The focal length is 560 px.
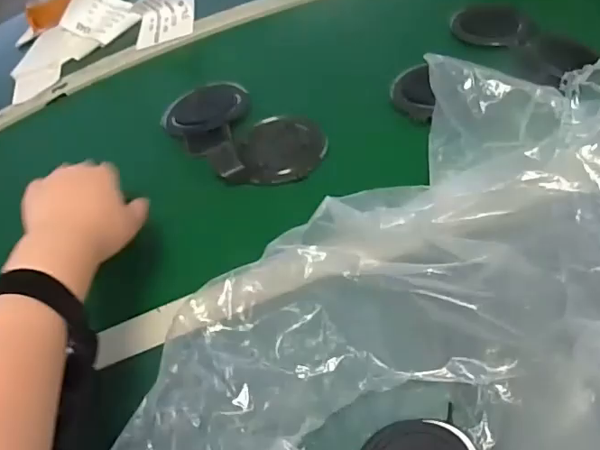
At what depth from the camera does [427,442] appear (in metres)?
0.28

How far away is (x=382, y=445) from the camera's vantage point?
0.29 meters

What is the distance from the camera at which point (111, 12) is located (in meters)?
0.76

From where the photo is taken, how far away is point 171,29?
0.71 metres

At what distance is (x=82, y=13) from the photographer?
764 millimetres

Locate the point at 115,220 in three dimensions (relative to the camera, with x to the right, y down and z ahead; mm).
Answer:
(-124, -5, 362)

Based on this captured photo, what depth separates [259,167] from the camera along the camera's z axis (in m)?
0.50

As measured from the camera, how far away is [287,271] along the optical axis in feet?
1.10

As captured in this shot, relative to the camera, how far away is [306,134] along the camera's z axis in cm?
51.7

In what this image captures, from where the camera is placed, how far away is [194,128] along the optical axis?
534 mm
